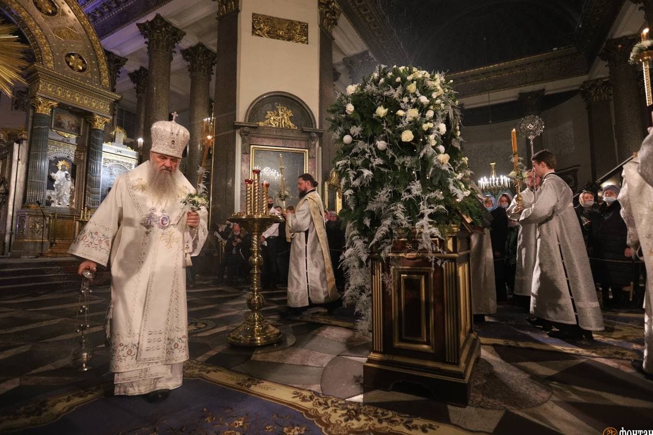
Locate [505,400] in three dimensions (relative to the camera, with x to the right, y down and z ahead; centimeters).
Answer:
(126, 129, 225)

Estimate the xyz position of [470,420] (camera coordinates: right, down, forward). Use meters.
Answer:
(0.90, 1.27, 2.00)

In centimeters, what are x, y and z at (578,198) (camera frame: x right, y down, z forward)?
(514, -40, 649)

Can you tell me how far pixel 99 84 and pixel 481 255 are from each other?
1353cm

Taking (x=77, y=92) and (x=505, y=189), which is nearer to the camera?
(x=77, y=92)

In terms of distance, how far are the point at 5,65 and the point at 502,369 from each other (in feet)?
40.3

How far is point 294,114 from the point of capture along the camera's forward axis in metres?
9.94

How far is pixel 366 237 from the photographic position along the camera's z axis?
109 inches

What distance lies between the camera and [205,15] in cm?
1169

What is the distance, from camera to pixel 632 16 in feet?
35.0

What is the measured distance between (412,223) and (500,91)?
708 inches

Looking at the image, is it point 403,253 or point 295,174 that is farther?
point 295,174

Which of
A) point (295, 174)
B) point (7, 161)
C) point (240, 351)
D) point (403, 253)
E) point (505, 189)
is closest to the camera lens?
point (403, 253)

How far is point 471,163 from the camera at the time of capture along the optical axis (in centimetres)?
1868

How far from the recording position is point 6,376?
2722mm

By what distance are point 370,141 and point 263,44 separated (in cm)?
861

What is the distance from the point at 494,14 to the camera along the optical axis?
53.7 feet

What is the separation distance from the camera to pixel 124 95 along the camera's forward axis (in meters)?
18.3

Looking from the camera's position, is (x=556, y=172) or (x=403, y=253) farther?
(x=556, y=172)

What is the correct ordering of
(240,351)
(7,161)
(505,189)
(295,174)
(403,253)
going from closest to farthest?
1. (403,253)
2. (240,351)
3. (295,174)
4. (7,161)
5. (505,189)

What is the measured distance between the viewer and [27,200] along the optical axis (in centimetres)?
999

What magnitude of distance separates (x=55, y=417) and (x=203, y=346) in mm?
1511

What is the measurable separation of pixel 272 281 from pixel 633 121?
516 inches
